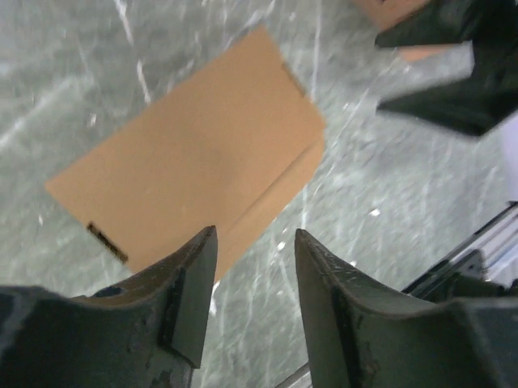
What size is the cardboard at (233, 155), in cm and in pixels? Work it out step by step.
Real span ≈ 17.8 cm
Endpoints: (109, 248), (309, 100)
Span in pixels = √((309 - 109)² + (248 - 100)²) = 249 px
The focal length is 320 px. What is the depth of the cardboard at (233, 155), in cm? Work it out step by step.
Depth = focal length × real span / span in pixels = 320 × 17.8 / 249 = 22.9 cm
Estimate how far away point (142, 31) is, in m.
0.236
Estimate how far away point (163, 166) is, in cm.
19.4
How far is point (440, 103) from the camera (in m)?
0.222
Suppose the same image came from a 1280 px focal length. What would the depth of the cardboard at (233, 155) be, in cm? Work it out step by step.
Depth = focal length × real span / span in pixels = 1280 × 17.8 / 249 = 91.5 cm
